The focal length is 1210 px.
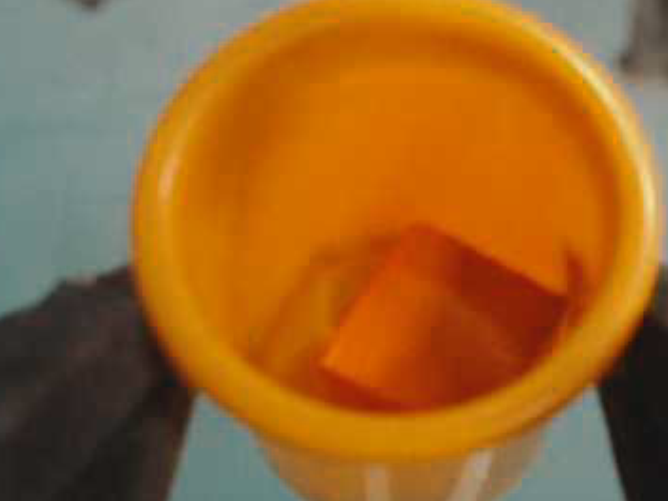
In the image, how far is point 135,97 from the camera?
29.3 centimetres

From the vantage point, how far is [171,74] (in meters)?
0.295

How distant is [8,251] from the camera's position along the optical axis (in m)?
0.276

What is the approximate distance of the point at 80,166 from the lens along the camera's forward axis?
285mm

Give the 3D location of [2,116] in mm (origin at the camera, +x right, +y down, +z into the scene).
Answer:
(-80, -32, 293)

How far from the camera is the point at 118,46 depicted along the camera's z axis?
0.300m

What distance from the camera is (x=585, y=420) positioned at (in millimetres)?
245

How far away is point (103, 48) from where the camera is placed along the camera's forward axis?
300 millimetres

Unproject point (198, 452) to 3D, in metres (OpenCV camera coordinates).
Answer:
(-0.028, 0.041, 0.249)

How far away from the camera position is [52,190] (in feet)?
0.926

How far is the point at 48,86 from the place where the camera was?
296 mm
